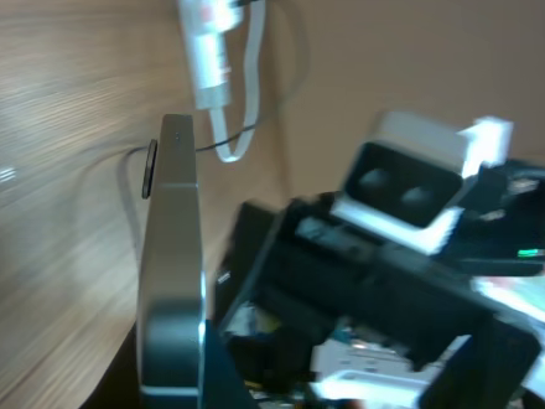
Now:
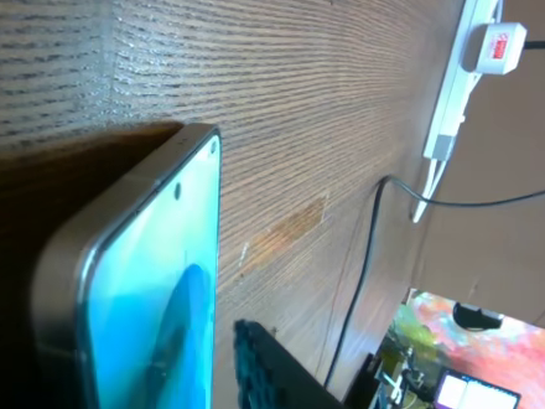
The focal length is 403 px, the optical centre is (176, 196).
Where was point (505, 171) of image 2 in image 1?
[324, 95]
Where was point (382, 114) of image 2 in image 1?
[72, 96]
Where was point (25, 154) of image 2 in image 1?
out of view
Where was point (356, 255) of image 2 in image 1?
[115, 203]
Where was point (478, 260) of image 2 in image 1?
[331, 175]
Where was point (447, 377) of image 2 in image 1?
hidden
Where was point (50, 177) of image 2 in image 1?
out of view
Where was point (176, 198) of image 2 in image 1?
out of view
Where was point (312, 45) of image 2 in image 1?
out of view
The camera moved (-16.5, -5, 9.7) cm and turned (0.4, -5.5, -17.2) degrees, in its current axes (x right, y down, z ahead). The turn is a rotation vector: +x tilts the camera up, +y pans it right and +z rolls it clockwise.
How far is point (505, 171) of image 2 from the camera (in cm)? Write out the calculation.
In image 1: (324, 95)
Lens distortion: too large to triangulate
Estimated depth ≈ 75.2 cm
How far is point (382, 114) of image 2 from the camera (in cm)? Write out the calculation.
In image 1: (72, 96)
Lens distortion: small
Without the rotation = (72, 96) rotated by (-0.4, 5.5, 17.2) degrees = (145, 80)
Disparity in x = 145 - 382 = -237 px
Pixels from centre = 145 - 176 = -31 px
Depth = (focal length × move right - pixels from centre × move ahead) / disparity = (403 × (-16.5) - (-31) × 9.7) / (-237) = (-6649.5 - (-300.7)) / (-237) = -6348.8 / (-237) = 26.8 cm
